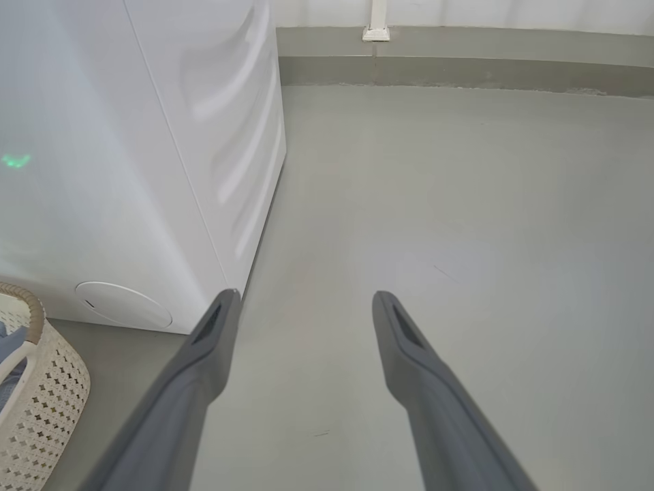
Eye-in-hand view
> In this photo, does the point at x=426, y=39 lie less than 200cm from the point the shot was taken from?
Yes.
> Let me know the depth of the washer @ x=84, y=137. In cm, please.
18.2cm, roughly.
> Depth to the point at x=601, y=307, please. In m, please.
Somewhere near 0.431m.
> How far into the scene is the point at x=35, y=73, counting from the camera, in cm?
Roughly 15.4cm.
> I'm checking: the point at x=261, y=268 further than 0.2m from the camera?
Yes.
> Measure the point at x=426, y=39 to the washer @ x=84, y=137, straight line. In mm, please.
They're about 913mm apart.
